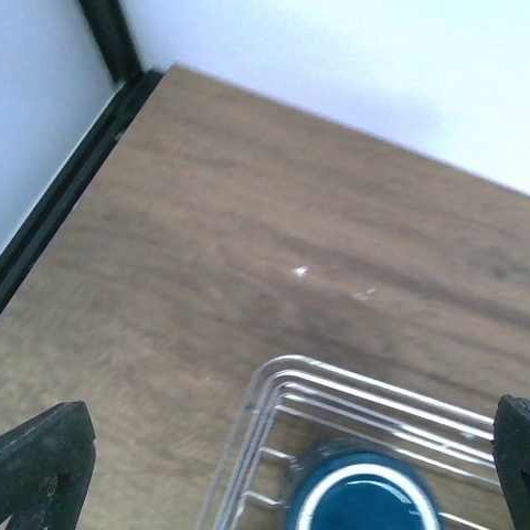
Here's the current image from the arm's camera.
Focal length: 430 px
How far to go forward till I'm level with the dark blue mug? 80 mm
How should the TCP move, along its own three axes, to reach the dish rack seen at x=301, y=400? 8 mm to the right / 165 mm down / 194 mm forward
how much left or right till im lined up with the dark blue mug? 28 mm to the right
